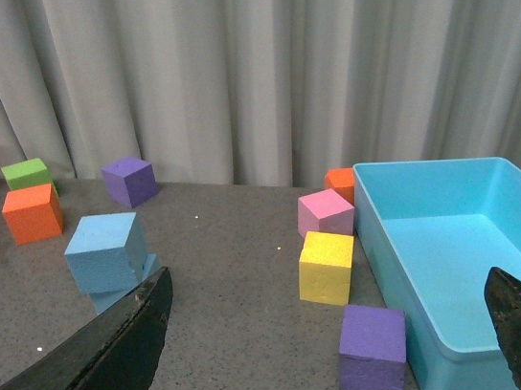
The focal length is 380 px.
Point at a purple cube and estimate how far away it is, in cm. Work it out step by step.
Position in the image: (373, 350)
Opposite edges: (339, 350), (405, 356)
Size in pixels = sqrt((405 - 339)**2 + (356 - 350)**2) = 66 px
Real size ~ 5.7 cm
Distance from the camera = focal length * real size / size in pixels = 380 * 5.7 / 66 = 32.8 cm
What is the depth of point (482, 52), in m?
0.626
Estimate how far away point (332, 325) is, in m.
0.433
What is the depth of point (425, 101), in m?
0.632
